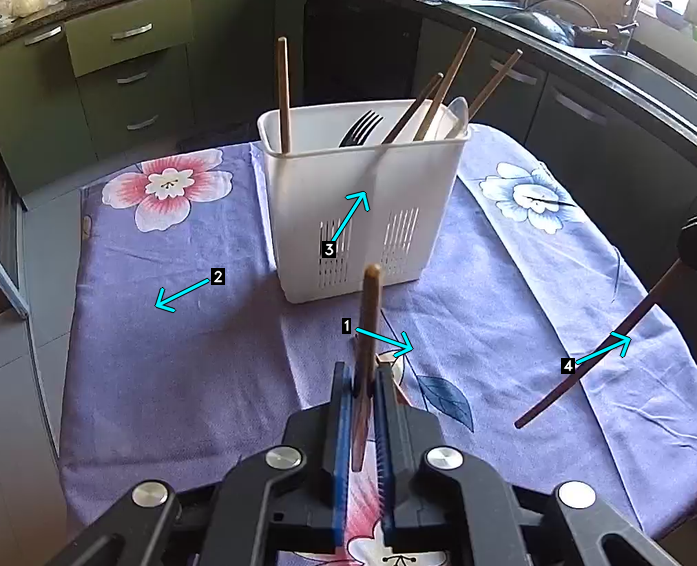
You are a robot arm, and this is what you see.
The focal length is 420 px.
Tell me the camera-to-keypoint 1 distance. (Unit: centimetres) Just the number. 34.6
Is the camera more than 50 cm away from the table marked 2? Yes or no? no
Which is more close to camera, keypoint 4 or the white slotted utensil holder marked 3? white slotted utensil holder marked 3
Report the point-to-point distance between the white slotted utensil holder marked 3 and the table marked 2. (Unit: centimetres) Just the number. 21.3
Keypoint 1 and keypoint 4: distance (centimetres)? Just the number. 23.2
